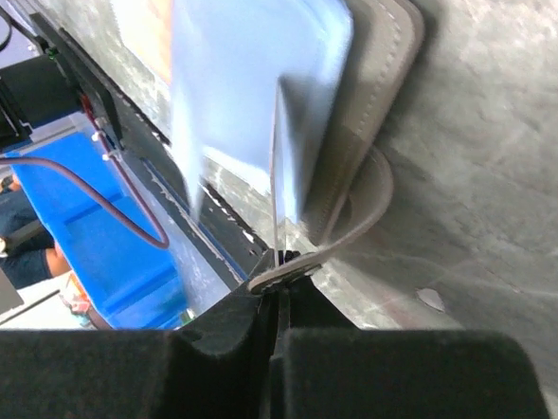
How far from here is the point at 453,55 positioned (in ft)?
0.265

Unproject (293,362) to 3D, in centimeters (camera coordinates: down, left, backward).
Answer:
(1.2, -0.1, -3.2)

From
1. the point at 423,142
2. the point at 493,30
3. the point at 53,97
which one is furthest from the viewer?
the point at 53,97

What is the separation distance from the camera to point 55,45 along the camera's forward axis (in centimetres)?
42.2

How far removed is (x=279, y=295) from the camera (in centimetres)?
10.0

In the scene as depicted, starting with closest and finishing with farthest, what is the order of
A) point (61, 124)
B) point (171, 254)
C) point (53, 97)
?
point (53, 97) < point (171, 254) < point (61, 124)

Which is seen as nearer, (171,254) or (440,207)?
(440,207)

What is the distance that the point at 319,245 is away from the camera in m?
0.160

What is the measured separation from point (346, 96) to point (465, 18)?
0.129 feet

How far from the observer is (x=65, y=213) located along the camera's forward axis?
0.587 m

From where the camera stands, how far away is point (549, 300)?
91mm

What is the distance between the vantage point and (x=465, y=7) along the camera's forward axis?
0.074 metres

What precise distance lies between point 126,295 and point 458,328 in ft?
1.648

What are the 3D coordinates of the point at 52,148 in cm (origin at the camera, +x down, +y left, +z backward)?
(-9.5, 35.0, -65.1)

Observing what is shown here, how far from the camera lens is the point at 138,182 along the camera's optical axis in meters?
0.476

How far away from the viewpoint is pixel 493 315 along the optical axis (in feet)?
0.359

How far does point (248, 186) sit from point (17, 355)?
180 mm

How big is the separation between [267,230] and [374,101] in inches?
5.07

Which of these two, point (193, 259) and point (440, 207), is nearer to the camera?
point (440, 207)

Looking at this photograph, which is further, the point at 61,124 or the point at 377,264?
the point at 61,124

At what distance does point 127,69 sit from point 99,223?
35.6 cm

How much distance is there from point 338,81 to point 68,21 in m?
0.350

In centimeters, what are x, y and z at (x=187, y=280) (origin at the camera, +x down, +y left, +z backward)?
(9.7, 12.6, -57.7)
